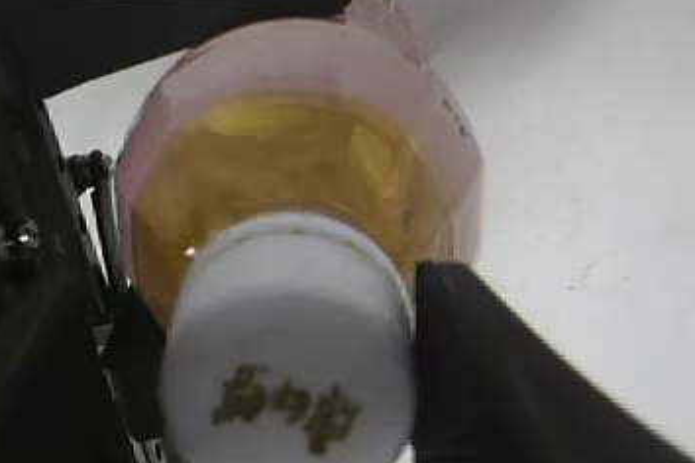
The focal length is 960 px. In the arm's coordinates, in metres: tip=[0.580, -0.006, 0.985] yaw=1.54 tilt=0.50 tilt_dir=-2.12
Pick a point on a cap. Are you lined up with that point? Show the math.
Cap: pixel (289, 387)
Spot straight below the gripper: (252, 333)
Offset right in the image ≈ 0.010 m
Offset up in the image ≈ 0.000 m
Image right, in the arm's axes = (cos(yaw), sin(yaw)) = (cos(1.54), sin(1.54)) = (0.031, 1.000)
Image up, in the arm's axes = (-sin(yaw), cos(yaw)) = (-1.000, 0.031)
Move = offset right × image right + offset up × image up = 0.010 × (0.031, 1.000) + 0.000 × (-1.000, 0.031) = (0.000, 0.010) m
Target = tip + move = (0.580, -0.006) + (0.000, 0.010) = (0.580, 0.004) m
Distance to move = √(0.000² + 0.010²) = 0.010 m
Lined up (within 0.02 m)? 0.010 < 0.02, so yes
